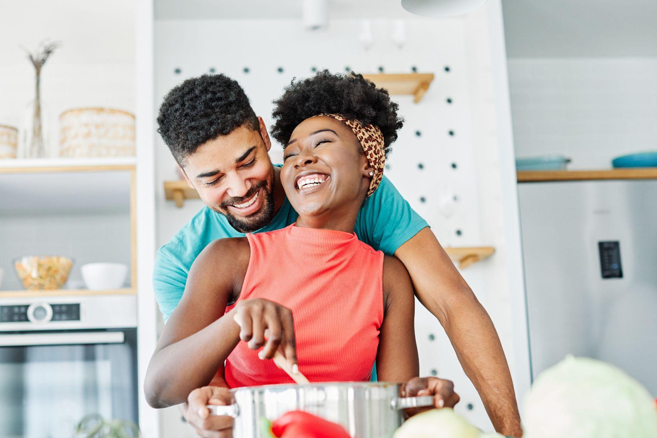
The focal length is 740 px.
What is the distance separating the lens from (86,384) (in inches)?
104

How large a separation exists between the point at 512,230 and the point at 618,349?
674mm

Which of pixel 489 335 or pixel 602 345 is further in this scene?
pixel 602 345

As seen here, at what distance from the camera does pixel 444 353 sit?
3.12 metres

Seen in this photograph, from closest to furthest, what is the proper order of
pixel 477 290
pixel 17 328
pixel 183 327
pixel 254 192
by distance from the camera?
pixel 183 327 < pixel 254 192 < pixel 17 328 < pixel 477 290

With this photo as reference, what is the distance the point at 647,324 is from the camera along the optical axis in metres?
3.05

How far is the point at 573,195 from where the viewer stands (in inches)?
122

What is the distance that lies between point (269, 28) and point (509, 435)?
2.55 metres

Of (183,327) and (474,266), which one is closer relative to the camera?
(183,327)

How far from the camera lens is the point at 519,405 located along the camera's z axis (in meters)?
2.85

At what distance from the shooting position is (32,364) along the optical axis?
263cm

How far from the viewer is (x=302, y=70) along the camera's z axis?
3.27 meters

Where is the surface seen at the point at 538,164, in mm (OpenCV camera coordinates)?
(903, -234, 3189)

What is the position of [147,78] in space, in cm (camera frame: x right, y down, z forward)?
(-70, -54, 287)

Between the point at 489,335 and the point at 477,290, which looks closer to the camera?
the point at 489,335

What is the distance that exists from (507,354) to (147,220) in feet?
4.76

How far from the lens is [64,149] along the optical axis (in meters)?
2.82

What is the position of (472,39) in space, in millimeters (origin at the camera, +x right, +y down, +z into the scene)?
(628, -782, 3247)

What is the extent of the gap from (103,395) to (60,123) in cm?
105

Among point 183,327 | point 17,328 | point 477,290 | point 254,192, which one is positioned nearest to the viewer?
point 183,327

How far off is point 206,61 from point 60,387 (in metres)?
1.49

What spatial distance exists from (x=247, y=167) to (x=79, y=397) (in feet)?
5.21

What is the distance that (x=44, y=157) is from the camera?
2.86m
